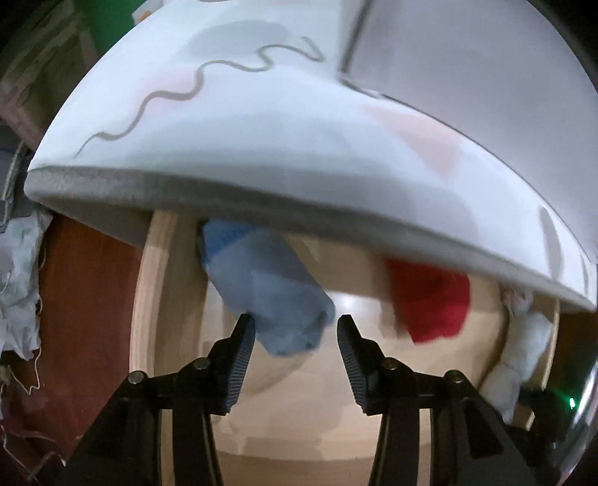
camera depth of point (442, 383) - 0.061 metres
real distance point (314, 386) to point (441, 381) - 0.127 metres
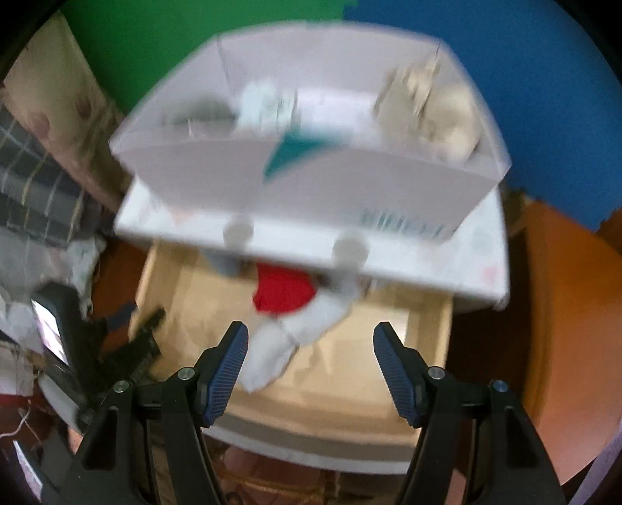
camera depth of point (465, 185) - 0.117 metres
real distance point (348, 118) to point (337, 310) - 0.231 metres
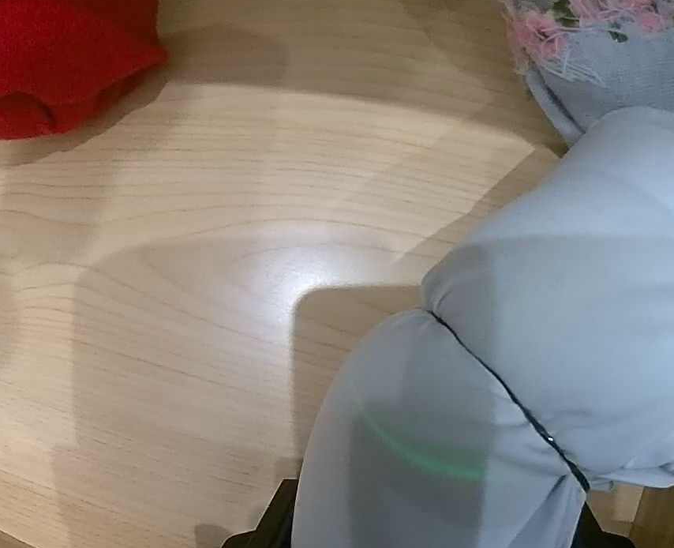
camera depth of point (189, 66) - 0.135 metres
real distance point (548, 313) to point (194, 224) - 0.095 metres
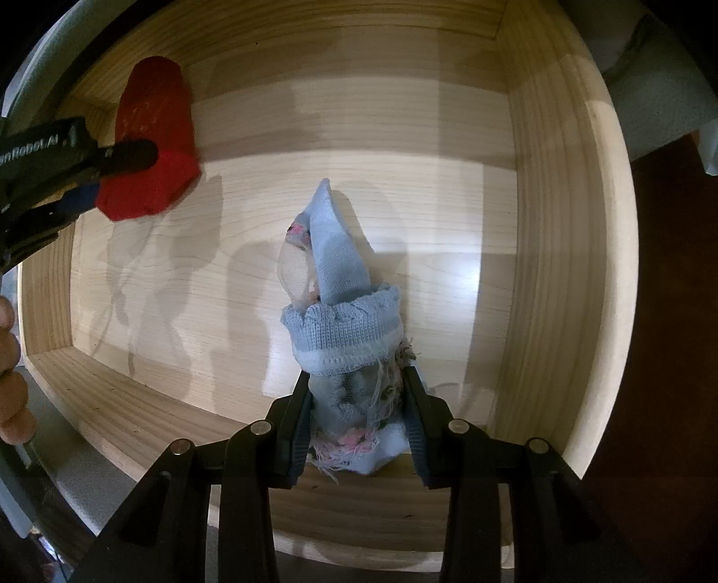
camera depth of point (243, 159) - 0.127 metres
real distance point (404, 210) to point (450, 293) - 0.043 metres
